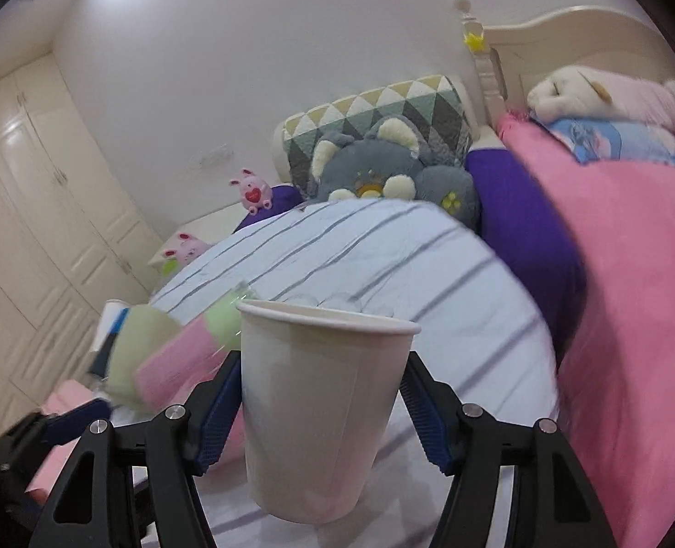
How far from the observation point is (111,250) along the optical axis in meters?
1.466

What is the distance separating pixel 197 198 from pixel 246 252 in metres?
1.369

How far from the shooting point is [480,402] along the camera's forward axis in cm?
13.9

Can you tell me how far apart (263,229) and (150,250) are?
72.25 inches

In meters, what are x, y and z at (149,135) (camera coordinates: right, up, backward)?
(-1.058, 0.811, -1.205)

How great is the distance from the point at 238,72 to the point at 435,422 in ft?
4.306

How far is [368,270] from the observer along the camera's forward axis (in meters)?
0.266

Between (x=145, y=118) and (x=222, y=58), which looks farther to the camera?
(x=145, y=118)

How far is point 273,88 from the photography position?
96.1cm

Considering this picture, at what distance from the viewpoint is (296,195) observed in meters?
0.991

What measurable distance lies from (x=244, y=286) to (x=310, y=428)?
157mm

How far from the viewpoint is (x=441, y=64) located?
2.473ft

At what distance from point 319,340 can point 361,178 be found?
2.580 feet

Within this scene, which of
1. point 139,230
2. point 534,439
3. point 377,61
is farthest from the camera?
point 139,230

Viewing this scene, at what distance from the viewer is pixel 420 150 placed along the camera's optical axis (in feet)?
2.466

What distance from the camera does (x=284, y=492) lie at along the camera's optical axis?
7.5 cm

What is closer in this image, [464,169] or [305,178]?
[464,169]

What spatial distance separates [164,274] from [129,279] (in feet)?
2.251

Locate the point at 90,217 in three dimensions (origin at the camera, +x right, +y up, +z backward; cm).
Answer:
(-163.1, 40.4, -130.8)

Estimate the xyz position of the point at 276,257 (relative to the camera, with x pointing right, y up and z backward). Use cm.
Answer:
(-7.7, 2.2, -35.1)

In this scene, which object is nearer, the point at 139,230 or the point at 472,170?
the point at 472,170

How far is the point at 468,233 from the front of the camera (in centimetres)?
25.9

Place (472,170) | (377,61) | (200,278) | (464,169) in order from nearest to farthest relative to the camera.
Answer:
(200,278)
(472,170)
(464,169)
(377,61)
